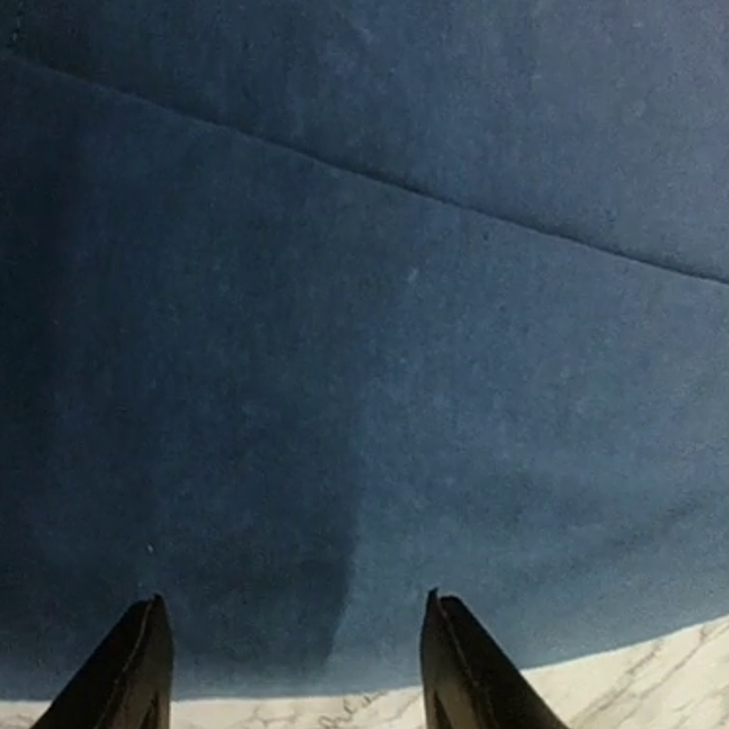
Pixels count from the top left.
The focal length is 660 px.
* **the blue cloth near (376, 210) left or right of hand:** Right.
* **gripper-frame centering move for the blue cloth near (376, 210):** Right by 0.01m / up by 0.05m.
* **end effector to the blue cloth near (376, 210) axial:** 0.05m.
